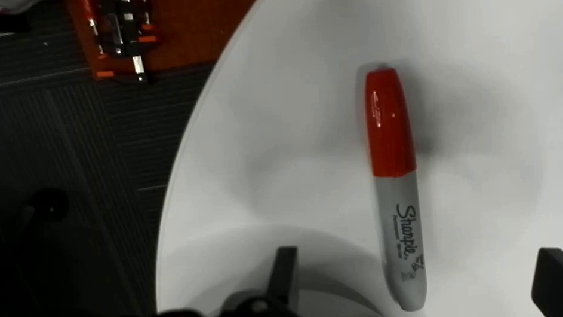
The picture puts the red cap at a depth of 21 cm.
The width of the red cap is 2 cm.
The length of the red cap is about 5 cm.
